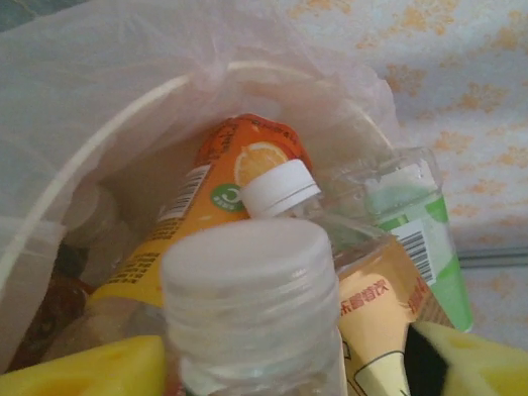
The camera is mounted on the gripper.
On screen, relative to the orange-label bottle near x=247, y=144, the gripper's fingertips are lower.
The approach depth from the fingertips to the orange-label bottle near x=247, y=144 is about 11 centimeters.
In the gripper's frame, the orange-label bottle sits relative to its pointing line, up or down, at 1 centimeter up.
